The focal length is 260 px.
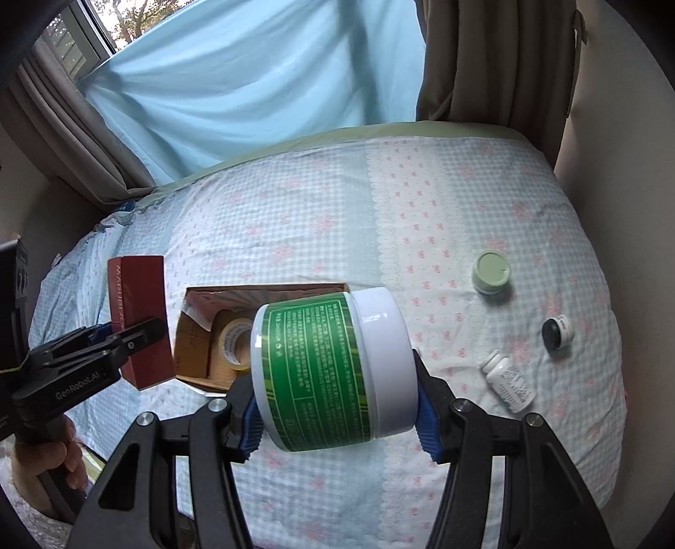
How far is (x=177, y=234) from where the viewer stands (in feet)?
2.118

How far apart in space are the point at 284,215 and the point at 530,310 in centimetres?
53.8

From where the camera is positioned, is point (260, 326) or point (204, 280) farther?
point (204, 280)

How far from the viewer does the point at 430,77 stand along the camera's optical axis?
0.487 meters

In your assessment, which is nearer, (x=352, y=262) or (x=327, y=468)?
(x=327, y=468)

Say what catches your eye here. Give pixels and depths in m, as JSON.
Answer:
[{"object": "white pill bottle", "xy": [508, 382], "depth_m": 0.297}, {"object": "green label", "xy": [325, 372], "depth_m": 0.082}, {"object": "pale green lidded pot", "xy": [492, 273], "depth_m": 0.368}, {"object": "small black-topped jar", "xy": [557, 332], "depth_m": 0.292}, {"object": "checked bedspread", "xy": [338, 220], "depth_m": 0.521}]

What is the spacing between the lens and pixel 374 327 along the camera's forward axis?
0.090m

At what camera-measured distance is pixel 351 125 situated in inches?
32.69

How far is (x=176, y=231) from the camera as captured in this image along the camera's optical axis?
65.2 cm

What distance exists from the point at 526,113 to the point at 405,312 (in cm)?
75.1

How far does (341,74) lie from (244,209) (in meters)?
0.562

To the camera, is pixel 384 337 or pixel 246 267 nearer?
pixel 384 337

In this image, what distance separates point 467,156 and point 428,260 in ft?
1.028

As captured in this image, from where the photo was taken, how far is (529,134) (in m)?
0.541

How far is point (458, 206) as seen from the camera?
1.532ft

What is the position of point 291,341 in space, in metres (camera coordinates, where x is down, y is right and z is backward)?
(0.018, -0.016, -0.087)

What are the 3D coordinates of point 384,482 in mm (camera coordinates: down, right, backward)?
(295, 72, -314)

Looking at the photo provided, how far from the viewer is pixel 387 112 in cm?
77.0
